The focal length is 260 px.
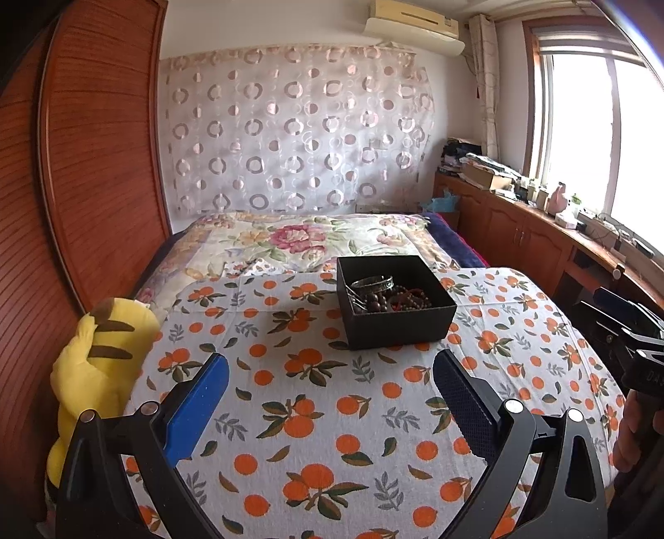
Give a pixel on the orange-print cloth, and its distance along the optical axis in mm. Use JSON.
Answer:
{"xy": [316, 415], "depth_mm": 220}

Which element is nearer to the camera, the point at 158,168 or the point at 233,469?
the point at 233,469

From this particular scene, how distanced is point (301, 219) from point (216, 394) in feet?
4.461

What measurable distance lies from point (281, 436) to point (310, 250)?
940 millimetres

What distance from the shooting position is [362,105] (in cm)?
170.0

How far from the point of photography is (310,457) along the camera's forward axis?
0.183 meters

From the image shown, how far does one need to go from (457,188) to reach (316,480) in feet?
7.122

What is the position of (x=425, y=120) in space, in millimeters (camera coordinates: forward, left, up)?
(1795, -824, 1418)

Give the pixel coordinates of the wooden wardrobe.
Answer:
(83, 166)

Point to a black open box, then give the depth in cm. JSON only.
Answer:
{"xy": [399, 321], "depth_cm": 27.0}

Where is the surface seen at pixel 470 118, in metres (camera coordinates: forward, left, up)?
(1.795, -1.326, 1.562)

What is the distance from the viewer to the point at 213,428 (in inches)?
7.71

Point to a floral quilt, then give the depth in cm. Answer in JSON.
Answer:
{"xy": [299, 241], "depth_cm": 117.1}

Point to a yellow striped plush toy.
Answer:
(96, 365)

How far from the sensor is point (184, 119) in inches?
59.41

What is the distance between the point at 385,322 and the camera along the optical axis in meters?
0.269

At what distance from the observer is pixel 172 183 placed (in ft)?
5.814

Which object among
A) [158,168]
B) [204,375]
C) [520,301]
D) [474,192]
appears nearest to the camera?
[204,375]

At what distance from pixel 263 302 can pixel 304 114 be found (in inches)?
74.82

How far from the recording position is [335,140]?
1.850 m

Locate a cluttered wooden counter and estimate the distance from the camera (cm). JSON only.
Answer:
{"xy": [540, 216], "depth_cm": 109.7}

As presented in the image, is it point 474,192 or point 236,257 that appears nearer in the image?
point 236,257

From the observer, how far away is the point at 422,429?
0.203m
